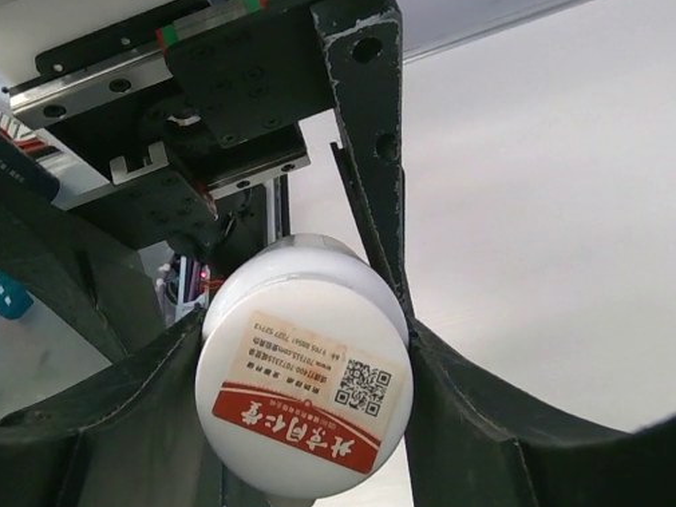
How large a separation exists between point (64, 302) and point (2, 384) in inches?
23.64

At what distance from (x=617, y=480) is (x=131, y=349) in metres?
0.164

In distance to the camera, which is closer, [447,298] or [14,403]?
[447,298]

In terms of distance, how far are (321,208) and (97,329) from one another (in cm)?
44.4

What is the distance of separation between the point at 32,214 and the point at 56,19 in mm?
57

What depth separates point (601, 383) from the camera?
0.420 m

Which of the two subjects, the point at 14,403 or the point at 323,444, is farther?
the point at 14,403

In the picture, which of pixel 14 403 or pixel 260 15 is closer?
pixel 260 15

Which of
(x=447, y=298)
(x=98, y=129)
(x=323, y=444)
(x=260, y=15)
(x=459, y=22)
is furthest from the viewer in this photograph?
(x=459, y=22)

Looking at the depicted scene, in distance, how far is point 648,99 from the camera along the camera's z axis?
0.530 m

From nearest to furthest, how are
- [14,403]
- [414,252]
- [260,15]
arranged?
[260,15], [414,252], [14,403]

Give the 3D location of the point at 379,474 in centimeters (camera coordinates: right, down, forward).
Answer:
(3.5, 18.8, 44.2)

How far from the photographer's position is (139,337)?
0.618 feet

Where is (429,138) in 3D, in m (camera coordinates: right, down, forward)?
(0.103, -0.130, 0.601)

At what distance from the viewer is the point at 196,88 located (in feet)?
0.479

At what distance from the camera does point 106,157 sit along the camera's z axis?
178 millimetres

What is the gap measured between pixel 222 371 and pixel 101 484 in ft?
0.126

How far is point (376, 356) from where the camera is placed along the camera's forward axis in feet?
0.348

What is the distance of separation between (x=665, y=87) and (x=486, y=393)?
0.566 meters

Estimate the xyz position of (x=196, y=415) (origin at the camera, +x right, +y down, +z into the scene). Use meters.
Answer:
(-0.032, 0.037, 0.116)

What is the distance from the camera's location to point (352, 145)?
15.5 cm

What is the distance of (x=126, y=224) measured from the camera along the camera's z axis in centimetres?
19.7

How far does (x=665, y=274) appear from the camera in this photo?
1.457ft
